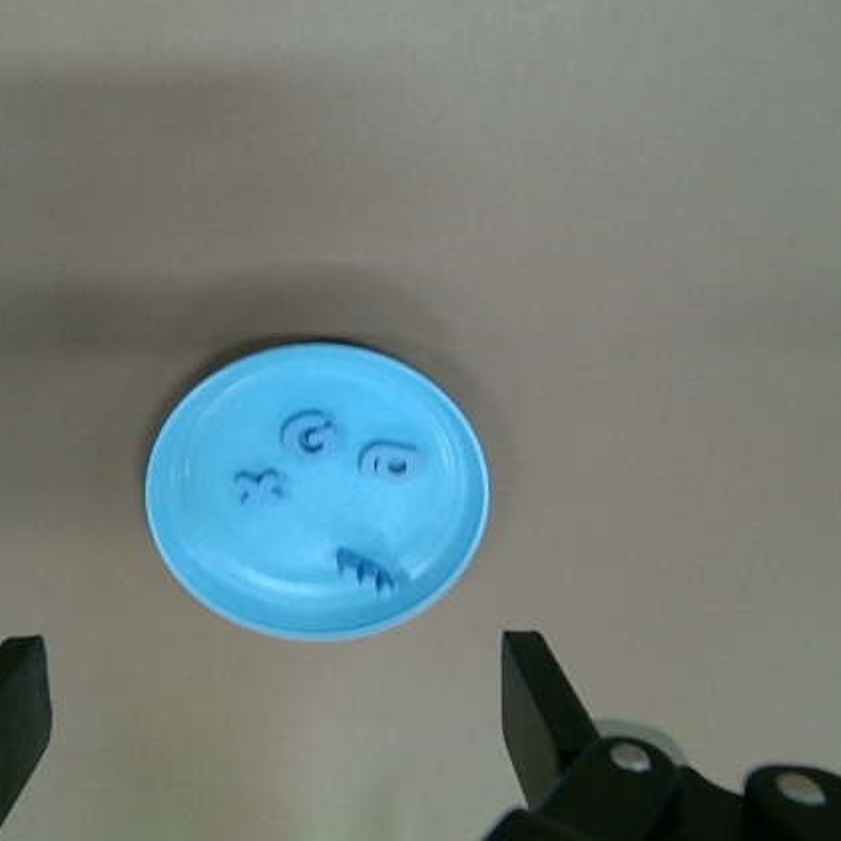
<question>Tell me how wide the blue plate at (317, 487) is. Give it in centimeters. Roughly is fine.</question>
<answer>20 centimeters wide.</answer>
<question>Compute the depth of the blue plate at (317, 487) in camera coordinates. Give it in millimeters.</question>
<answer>Its depth is about 464 millimeters.</answer>
